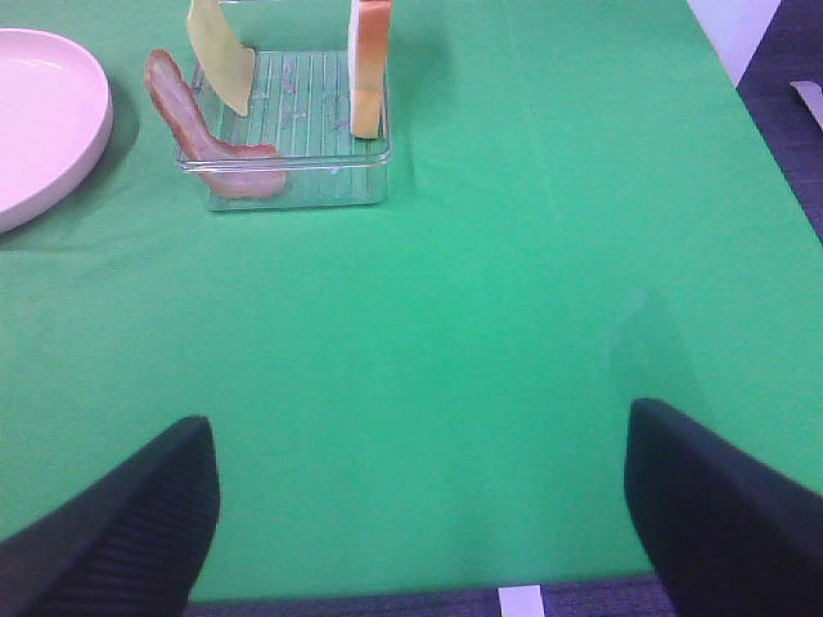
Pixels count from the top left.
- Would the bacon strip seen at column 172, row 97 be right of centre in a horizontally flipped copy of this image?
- Yes
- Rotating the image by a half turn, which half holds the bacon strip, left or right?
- Right
